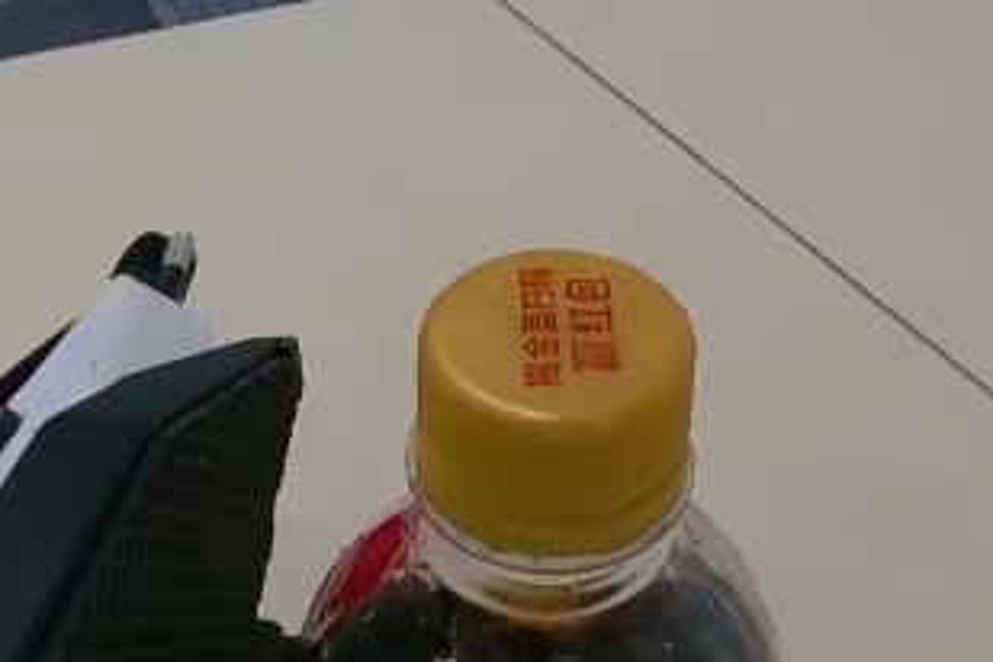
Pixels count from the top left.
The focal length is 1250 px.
### The yellow cap at (557, 355) — depth (centimeters)? Return JSON.
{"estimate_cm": 11.9}

### I'm curious how wide the yellow cap at (557, 355) is. (in centimeters) Return JSON.
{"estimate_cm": 2.6}

### please estimate depth for the bottle at (541, 641)
(in centimeters) Return JSON.
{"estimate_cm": 13.5}

